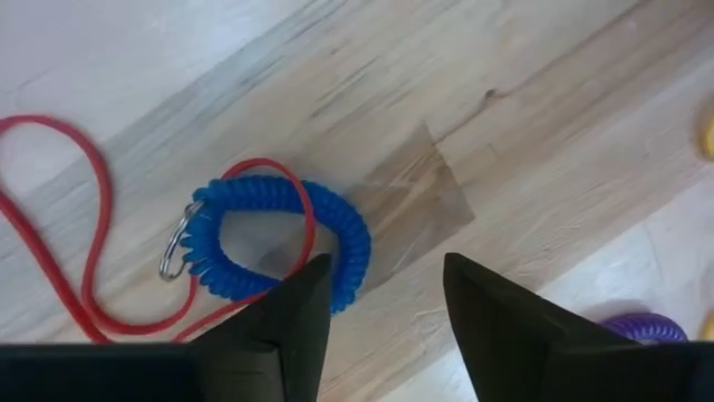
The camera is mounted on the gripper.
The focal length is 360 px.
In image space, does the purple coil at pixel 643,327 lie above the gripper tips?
No.

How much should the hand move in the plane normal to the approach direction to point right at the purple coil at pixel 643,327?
Move the gripper 4.4 inches right and 1.9 inches down.

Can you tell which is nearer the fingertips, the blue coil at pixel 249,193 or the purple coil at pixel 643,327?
Closest is the blue coil.

